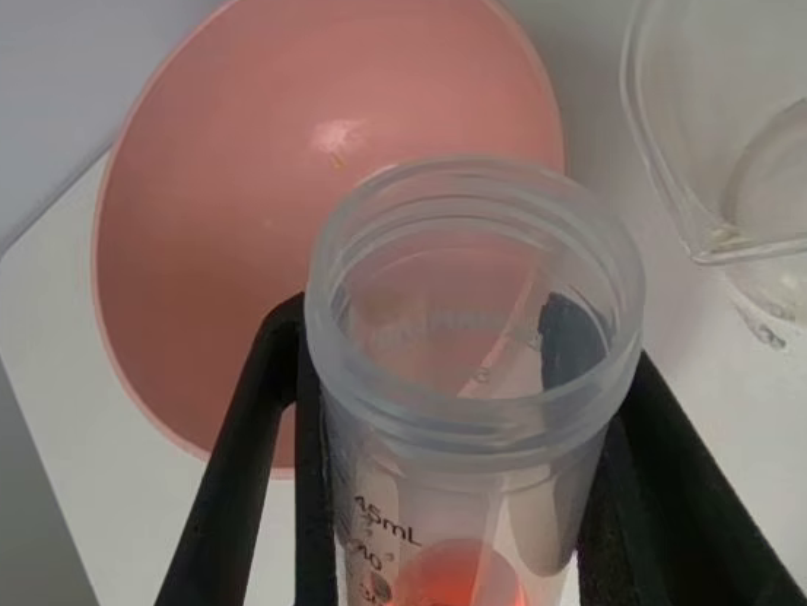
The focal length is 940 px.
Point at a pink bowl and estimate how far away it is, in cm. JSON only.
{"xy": [358, 69], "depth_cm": 30.2}
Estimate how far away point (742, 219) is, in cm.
27.9
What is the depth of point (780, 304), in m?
0.27
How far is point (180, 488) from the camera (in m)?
0.36
